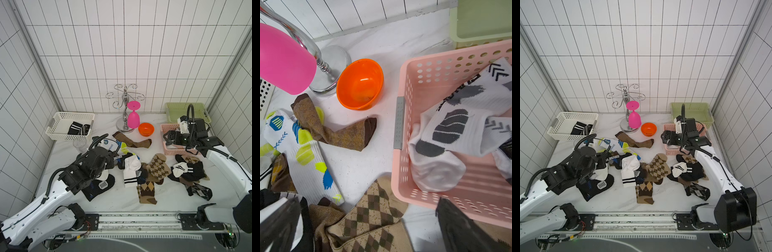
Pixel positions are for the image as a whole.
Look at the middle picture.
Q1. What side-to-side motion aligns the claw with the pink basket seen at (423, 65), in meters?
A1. Right 0.094 meters

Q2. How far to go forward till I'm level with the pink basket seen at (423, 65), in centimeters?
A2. Approximately 19.9 centimeters

